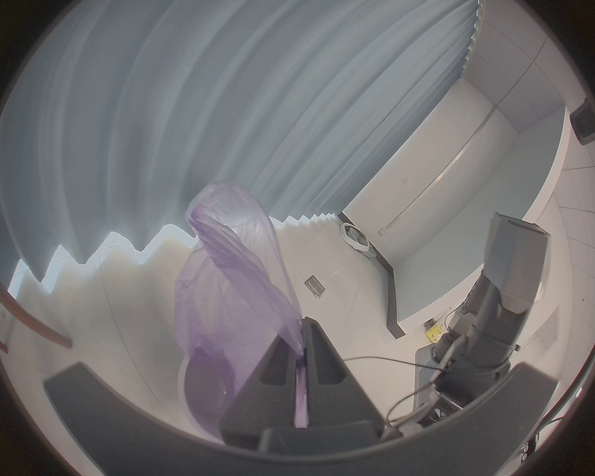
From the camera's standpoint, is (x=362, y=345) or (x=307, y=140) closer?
(x=307, y=140)

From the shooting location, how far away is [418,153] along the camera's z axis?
1.55 metres

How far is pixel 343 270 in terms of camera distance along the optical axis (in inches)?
48.77

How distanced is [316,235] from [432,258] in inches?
48.13

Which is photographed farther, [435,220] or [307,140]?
[435,220]

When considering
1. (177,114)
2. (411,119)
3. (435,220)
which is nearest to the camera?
(177,114)

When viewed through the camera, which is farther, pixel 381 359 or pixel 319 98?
pixel 381 359

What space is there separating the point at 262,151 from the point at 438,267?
62.81 inches

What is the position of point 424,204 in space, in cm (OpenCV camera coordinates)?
(159.3, -42.0, 165.5)

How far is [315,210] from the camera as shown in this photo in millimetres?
1374

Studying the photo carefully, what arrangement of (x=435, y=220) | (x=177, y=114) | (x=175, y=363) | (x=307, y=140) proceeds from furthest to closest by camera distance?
(x=435, y=220) → (x=307, y=140) → (x=175, y=363) → (x=177, y=114)

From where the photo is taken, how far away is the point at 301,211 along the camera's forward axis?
3.987ft

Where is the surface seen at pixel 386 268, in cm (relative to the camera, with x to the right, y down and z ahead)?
(121.6, 40.5, 197.8)

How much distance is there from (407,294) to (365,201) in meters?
1.27

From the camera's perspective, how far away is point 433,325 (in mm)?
1482

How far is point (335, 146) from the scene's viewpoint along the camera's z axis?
797 millimetres

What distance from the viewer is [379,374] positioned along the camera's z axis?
66.2 cm

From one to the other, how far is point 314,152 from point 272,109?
28.9cm

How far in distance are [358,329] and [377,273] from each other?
1005 mm

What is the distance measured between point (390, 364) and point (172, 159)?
1.46 meters

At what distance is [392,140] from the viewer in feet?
4.47

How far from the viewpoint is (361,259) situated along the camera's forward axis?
1.63 meters

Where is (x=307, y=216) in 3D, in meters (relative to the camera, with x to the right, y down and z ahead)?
(0.089, -0.187, 1.390)
